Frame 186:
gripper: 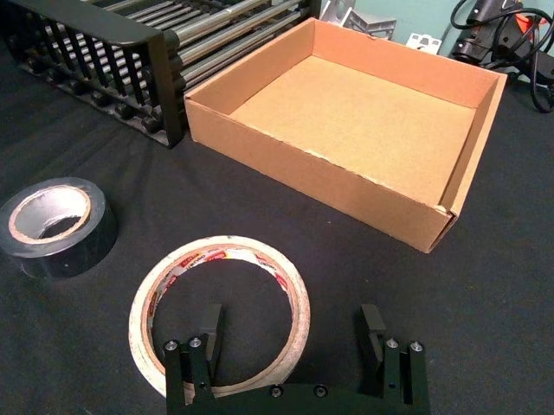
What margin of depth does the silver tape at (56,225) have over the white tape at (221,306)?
43 millimetres
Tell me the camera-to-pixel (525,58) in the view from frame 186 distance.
328 millimetres
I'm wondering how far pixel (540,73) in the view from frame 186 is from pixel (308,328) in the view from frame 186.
345 millimetres
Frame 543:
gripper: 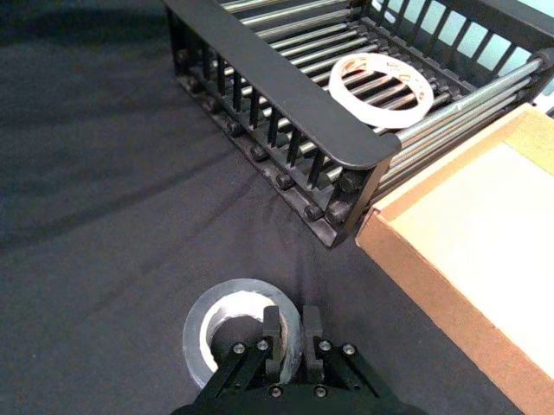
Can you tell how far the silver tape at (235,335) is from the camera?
188 millimetres
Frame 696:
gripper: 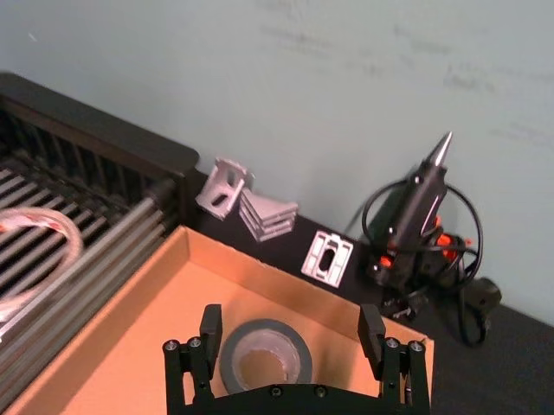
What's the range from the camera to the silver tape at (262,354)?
244 millimetres
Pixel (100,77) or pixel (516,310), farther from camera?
Pixel (100,77)
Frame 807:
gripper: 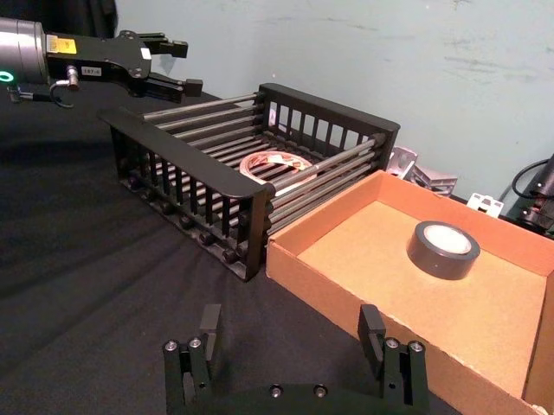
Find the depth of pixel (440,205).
372 millimetres
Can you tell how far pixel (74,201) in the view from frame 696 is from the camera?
301 millimetres
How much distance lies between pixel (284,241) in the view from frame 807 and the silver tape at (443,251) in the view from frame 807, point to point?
144 millimetres
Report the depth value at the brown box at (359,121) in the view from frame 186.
308 millimetres
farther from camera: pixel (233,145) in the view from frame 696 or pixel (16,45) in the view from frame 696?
Pixel (16,45) in the view from frame 696
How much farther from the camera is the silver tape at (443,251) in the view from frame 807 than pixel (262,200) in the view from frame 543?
56 millimetres
